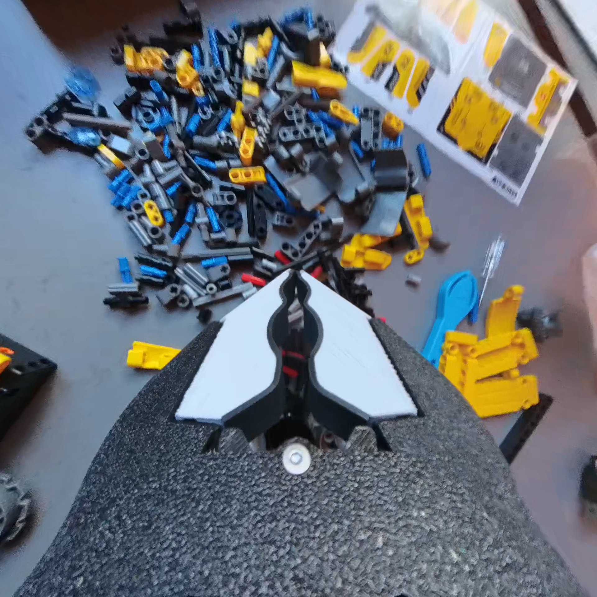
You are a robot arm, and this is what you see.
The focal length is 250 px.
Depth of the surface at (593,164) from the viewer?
Somewhere near 8.7 inches.

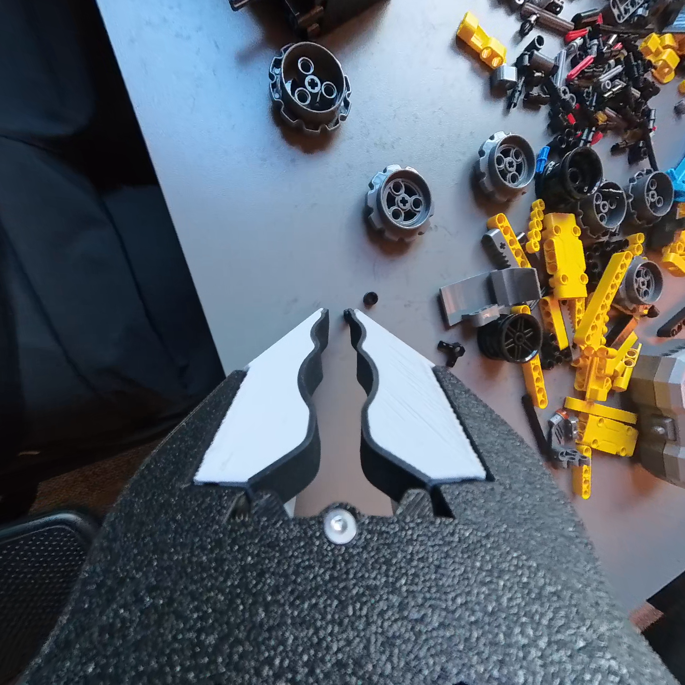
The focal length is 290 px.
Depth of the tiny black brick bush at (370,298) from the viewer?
Somewhere near 6.4 inches.

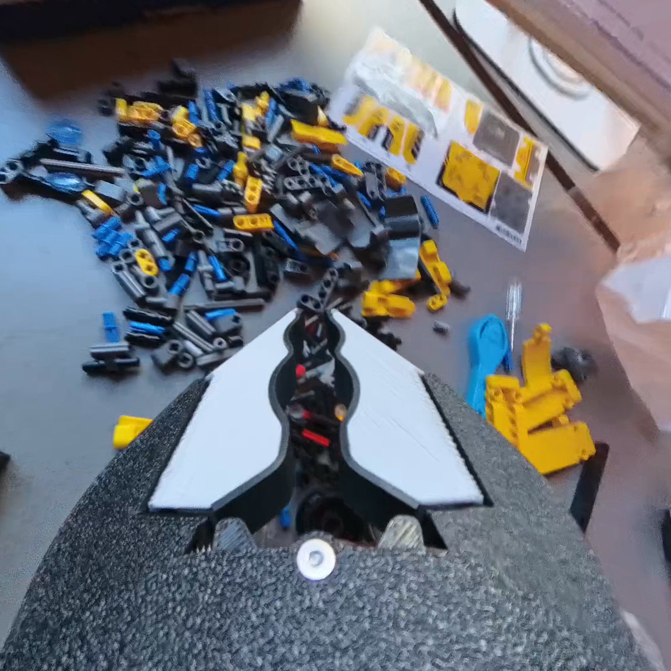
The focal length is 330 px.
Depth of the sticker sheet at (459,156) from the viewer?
Somewhere near 11.3 inches.

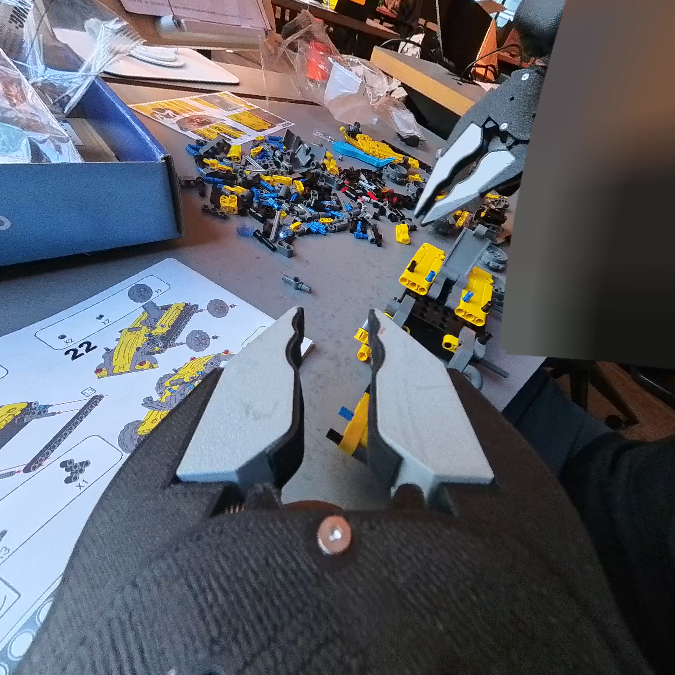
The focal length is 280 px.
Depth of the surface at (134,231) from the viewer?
Somewhere near 7.5 inches.

